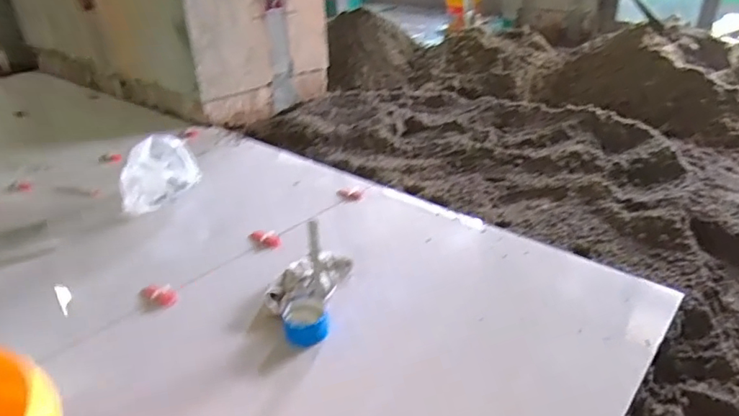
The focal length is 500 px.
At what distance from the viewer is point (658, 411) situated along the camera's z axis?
737mm

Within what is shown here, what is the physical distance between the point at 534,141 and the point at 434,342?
1004mm

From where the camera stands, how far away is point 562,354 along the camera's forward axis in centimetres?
85.0

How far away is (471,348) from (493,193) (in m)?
0.547

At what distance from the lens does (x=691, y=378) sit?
834mm

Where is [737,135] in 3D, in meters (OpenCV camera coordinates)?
(1.273, -0.250, 1.742)

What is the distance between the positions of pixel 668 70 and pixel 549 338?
1.745 meters

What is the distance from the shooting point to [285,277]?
95.7 centimetres

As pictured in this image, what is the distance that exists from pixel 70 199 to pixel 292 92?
3.338 ft

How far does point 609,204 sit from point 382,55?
1440 mm

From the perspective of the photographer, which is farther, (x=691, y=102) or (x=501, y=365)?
(x=691, y=102)

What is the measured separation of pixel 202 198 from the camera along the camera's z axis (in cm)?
137.3

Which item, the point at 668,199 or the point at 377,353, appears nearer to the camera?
the point at 377,353

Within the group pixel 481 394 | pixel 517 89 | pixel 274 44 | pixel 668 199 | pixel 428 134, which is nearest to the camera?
pixel 481 394

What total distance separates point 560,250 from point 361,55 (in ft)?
5.151

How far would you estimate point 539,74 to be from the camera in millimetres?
2264

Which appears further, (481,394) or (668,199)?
(668,199)

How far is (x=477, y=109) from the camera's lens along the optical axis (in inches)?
75.04

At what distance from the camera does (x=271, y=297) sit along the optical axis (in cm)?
91.2

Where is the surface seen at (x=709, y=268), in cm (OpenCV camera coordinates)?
(72.1, 12.8, 106.9)

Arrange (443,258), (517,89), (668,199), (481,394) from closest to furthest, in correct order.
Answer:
1. (481,394)
2. (443,258)
3. (668,199)
4. (517,89)

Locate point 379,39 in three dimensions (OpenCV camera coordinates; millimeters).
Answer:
(50, -805, 2414)

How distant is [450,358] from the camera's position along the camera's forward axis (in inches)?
33.42
